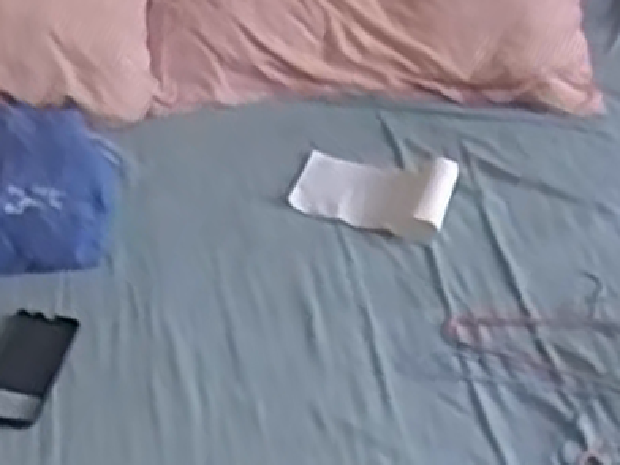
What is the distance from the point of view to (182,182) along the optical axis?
1.630 m

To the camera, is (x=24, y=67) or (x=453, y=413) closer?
(x=453, y=413)

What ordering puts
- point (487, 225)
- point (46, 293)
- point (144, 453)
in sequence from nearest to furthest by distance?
point (144, 453), point (46, 293), point (487, 225)

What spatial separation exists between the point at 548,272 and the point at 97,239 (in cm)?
54.1

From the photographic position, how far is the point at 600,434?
132.8cm

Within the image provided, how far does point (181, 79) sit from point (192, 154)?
0.526ft

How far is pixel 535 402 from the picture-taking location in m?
1.380

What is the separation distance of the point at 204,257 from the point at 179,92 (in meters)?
0.374

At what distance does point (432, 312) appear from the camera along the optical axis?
1467 mm

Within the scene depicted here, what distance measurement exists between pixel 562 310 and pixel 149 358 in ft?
1.562

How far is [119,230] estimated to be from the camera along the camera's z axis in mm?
1523

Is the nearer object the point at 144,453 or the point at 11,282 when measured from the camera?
the point at 144,453

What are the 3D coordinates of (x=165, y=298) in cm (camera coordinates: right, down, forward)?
(-16.7, 7.6, 145.0)

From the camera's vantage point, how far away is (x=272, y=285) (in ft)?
4.821

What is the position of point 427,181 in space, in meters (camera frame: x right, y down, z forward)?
(0.151, -0.067, 1.639)

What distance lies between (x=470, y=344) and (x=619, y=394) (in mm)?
166

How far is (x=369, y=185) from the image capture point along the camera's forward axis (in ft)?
5.379

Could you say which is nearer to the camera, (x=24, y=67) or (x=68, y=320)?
(x=68, y=320)

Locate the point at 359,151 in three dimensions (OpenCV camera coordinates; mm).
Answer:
(69, -113, 1751)

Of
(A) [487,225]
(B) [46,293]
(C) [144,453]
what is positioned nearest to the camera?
(C) [144,453]

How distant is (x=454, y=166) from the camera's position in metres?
1.644

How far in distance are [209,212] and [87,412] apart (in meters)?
0.352

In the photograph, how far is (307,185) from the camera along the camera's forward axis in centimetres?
166.4
